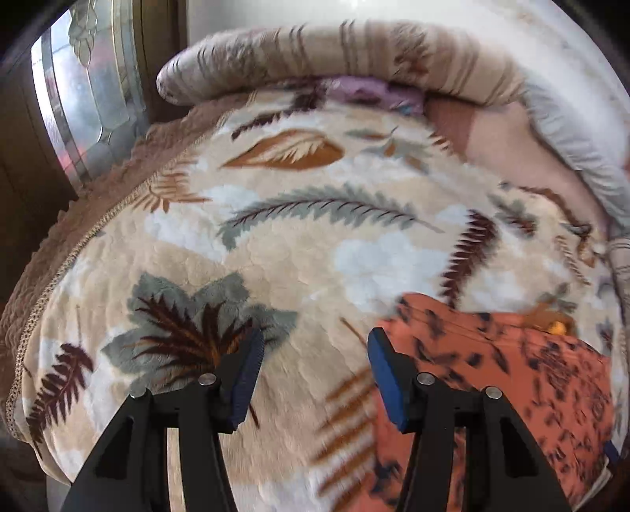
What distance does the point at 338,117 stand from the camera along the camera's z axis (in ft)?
1.284

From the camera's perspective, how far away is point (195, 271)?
0.649ft

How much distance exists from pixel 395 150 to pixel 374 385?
1.179 feet

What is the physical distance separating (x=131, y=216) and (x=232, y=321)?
0.656 ft

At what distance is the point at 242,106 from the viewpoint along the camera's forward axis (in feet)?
1.285

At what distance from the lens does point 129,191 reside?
0.254 metres

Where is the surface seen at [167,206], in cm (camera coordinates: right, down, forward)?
(-17.5, -7.7, 24.4)

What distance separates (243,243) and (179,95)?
49.2 cm

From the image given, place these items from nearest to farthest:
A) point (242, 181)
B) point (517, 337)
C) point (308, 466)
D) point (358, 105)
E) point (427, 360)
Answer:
1. point (308, 466)
2. point (427, 360)
3. point (517, 337)
4. point (242, 181)
5. point (358, 105)

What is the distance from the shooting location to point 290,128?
13.77 inches

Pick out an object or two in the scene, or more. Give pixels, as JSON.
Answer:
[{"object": "striped pillow", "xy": [354, 54]}]

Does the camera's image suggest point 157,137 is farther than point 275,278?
Yes

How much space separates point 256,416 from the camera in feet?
0.460

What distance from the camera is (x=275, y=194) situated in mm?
267

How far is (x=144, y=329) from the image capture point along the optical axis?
0.519 ft

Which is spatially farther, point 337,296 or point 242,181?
point 242,181

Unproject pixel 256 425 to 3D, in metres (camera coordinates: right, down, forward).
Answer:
(-0.039, 0.105, 0.136)

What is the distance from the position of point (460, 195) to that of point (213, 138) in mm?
412
